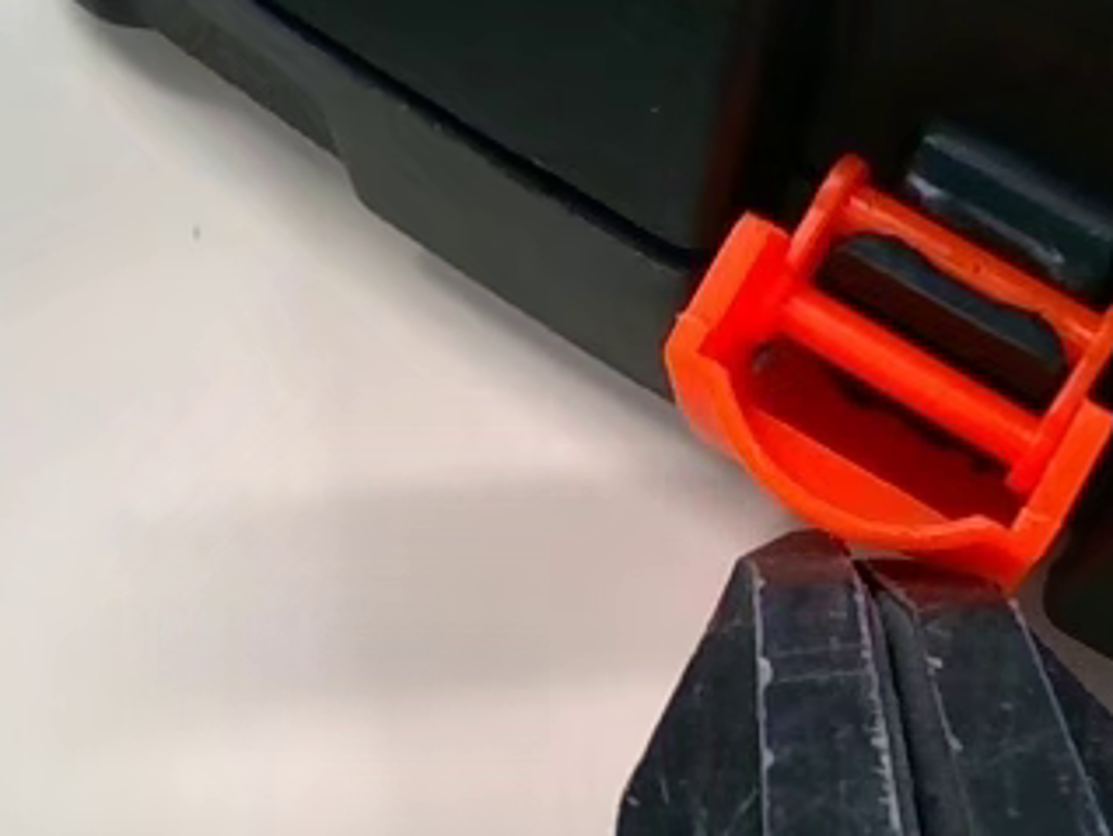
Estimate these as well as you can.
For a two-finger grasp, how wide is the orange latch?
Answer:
29 mm
